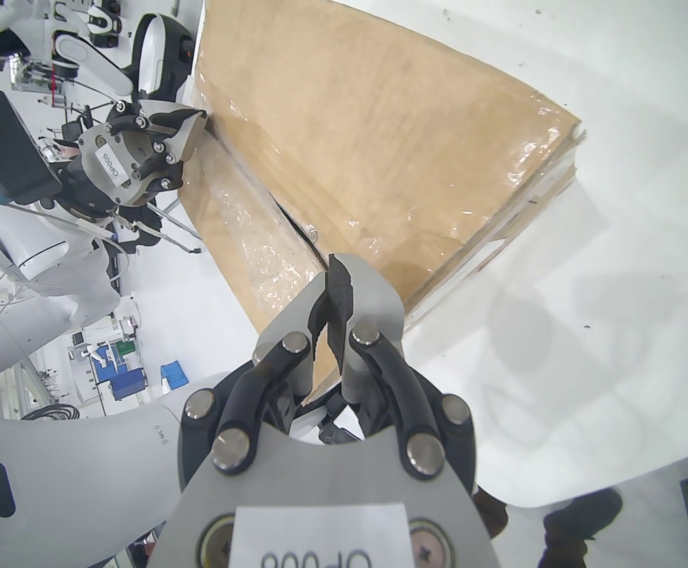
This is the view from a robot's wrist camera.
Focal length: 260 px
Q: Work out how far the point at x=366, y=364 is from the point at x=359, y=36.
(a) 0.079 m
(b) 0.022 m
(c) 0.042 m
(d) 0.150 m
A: d
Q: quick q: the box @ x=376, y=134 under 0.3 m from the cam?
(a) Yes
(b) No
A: a
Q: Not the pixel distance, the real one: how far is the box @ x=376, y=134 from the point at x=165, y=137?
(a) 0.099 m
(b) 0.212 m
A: b
